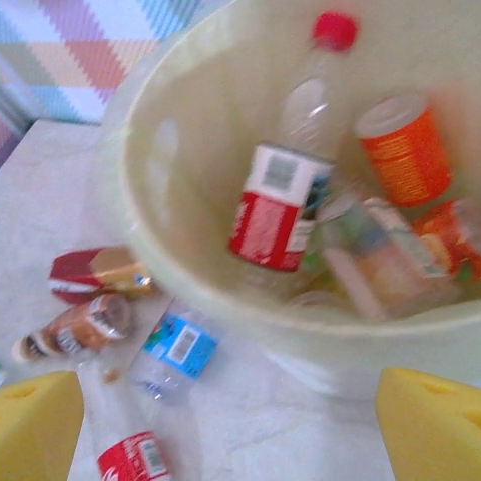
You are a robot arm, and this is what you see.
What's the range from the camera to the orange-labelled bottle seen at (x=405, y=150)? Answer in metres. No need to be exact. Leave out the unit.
0.31
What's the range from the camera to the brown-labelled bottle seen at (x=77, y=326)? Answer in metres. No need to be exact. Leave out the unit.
0.47
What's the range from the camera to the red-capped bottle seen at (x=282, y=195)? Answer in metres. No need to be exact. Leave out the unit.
0.29
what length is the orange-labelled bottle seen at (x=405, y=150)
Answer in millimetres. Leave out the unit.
92
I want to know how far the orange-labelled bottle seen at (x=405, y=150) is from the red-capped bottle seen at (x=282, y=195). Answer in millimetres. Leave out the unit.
108
